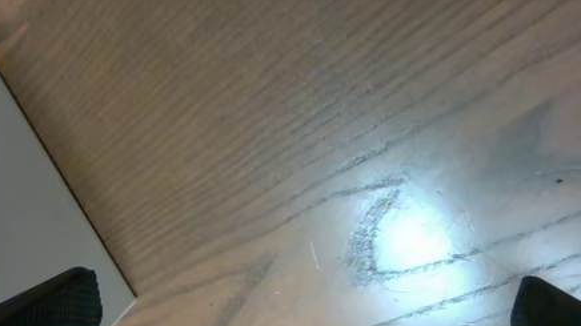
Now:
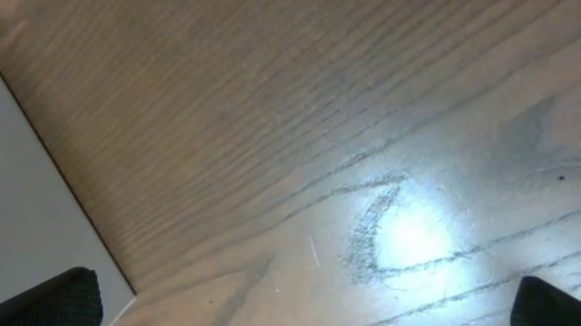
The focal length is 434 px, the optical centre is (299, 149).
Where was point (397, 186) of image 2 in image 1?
[397, 189]
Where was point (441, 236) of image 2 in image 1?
[440, 238]
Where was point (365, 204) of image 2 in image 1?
[365, 206]
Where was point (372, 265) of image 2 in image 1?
[371, 267]
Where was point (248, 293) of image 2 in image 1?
[248, 295]
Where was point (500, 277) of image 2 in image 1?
[499, 279]
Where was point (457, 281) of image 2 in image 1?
[456, 283]
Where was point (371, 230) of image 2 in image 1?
[370, 233]
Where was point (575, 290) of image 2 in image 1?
[573, 292]
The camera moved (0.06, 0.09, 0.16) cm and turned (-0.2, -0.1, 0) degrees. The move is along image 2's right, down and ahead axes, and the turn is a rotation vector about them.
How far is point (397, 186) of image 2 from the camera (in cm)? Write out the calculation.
Same point in image 1: (397, 189)
Lens distortion: small
Without the rotation = (397, 189) rotated by (0.2, 0.1, 0) degrees = (398, 187)
Shift in x = 398 - 397 = 1 px, too small to triangulate
Depth ≈ 21.1 cm
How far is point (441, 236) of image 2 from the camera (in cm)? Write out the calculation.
Same point in image 1: (440, 238)
Lens distortion: small
Without the rotation = (440, 238) rotated by (0.2, 0.1, 0) degrees = (441, 236)
Shift in x = 441 - 441 = 0 px, too small to triangulate
Depth ≈ 21.4 cm
